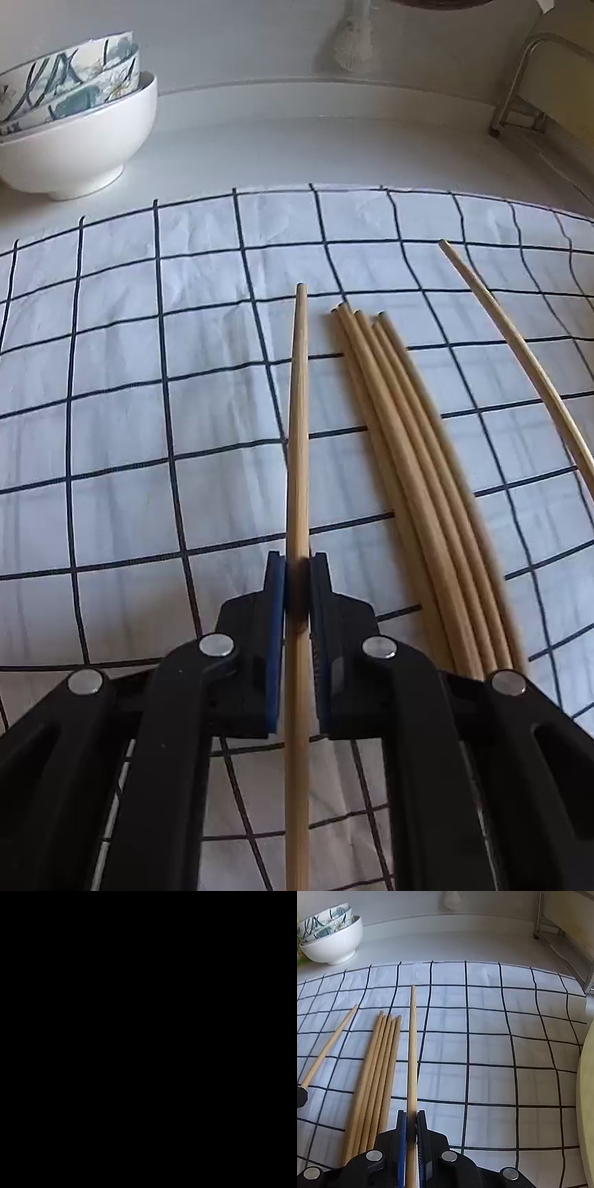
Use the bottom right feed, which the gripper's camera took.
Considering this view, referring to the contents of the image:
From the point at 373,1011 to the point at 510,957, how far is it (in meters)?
0.253

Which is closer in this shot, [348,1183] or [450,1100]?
[348,1183]

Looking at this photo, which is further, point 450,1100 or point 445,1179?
point 450,1100

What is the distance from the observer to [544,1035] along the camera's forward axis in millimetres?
208

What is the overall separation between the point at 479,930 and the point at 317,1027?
38.0 cm

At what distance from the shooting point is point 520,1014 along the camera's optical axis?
228 millimetres

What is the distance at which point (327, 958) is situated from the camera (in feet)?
1.010

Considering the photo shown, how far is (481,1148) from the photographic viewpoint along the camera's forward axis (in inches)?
5.47

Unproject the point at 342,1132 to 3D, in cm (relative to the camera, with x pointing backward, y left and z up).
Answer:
(-14.5, 9.2, -8.3)

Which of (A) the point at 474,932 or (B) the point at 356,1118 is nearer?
(B) the point at 356,1118

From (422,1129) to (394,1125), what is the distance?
7.1cm

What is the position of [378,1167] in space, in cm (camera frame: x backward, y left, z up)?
(-6.2, 2.5, -5.0)

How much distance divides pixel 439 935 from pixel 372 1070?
331mm

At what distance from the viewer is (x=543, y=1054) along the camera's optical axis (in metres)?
0.192

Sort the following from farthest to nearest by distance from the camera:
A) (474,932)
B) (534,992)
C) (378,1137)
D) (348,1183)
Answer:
(474,932) → (534,992) → (378,1137) → (348,1183)

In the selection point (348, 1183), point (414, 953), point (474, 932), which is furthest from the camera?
point (474, 932)

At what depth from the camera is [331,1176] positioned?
0.181 ft

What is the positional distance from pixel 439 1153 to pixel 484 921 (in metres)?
0.445

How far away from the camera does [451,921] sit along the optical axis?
0.379 metres

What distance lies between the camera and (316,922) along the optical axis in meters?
0.237

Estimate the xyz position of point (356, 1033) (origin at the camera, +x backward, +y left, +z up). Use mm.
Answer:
(-216, 104, 10)

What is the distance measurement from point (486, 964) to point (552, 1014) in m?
0.107

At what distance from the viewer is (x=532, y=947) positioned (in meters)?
0.358
